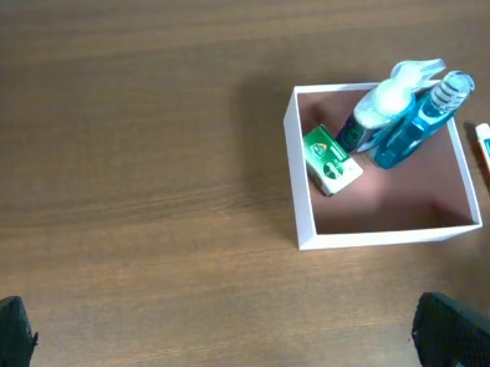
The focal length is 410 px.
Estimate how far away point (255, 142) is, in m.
0.584
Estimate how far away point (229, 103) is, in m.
0.605
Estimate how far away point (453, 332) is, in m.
0.081
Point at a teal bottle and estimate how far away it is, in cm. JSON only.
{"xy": [445, 96], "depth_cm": 42.2}
